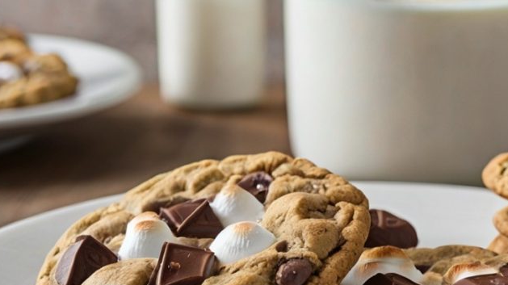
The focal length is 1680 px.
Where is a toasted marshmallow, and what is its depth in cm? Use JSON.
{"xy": [379, 266], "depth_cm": 46.1}
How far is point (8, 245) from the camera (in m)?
0.520
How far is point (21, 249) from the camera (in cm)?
51.9
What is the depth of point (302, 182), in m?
0.479
